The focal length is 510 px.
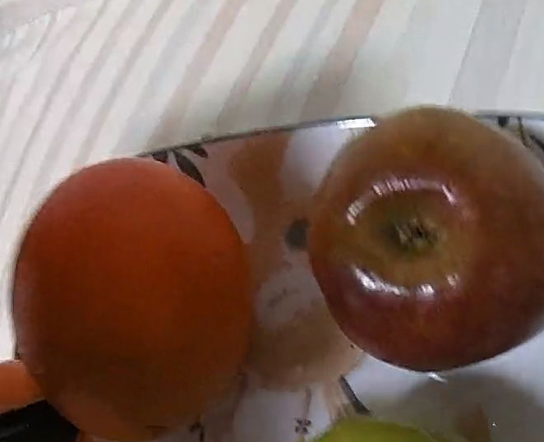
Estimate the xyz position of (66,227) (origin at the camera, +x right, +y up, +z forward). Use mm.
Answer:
(-55, 1, 130)

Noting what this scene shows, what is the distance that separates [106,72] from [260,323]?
0.703 feet

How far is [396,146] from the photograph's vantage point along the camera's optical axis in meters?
0.10

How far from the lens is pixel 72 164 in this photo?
0.939 ft

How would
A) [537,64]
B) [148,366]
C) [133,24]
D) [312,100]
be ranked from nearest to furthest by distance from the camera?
[148,366] → [537,64] → [312,100] → [133,24]

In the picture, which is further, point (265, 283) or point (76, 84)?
point (76, 84)

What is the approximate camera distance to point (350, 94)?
0.20 m

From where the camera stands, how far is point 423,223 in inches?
3.78

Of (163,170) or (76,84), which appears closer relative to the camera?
(163,170)

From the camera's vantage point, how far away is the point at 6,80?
404 millimetres

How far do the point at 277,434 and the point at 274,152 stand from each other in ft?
0.31

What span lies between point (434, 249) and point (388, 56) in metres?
0.13

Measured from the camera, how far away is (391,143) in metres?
0.10

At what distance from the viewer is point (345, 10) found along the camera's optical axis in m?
0.22

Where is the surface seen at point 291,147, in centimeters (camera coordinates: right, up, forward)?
(0.6, 2.5, 17.2)

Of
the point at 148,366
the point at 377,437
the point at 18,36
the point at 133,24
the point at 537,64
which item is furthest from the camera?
the point at 18,36

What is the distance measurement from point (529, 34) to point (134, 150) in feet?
0.62

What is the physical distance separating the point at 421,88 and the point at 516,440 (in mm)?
131

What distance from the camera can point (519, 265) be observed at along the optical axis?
0.09 meters

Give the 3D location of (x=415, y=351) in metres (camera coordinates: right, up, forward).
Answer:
(0.030, -0.027, 0.103)

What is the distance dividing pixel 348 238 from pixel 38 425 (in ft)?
0.36

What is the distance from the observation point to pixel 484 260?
0.299 feet

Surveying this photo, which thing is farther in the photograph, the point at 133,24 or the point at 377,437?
the point at 133,24
